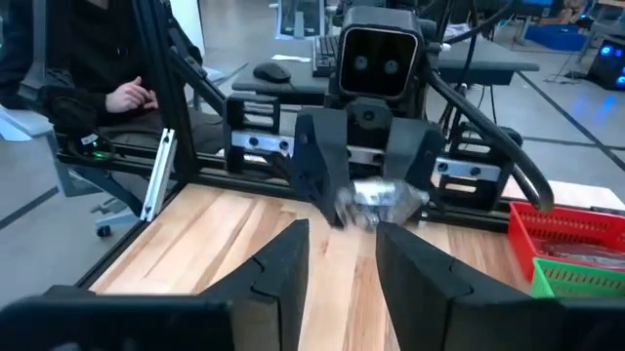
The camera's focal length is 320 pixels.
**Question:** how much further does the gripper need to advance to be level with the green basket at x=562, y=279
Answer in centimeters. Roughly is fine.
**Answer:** around 21 centimeters

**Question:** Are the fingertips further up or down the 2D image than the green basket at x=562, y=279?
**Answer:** up

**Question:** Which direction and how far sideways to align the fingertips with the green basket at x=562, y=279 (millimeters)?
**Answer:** 288 millimeters right

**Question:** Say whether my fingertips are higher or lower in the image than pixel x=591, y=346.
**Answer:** higher

